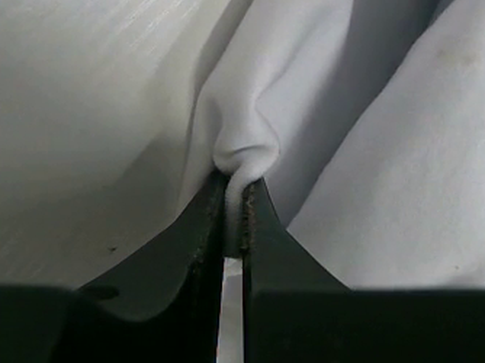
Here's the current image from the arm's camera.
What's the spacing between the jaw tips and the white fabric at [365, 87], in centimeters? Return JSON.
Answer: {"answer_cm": 7.1}
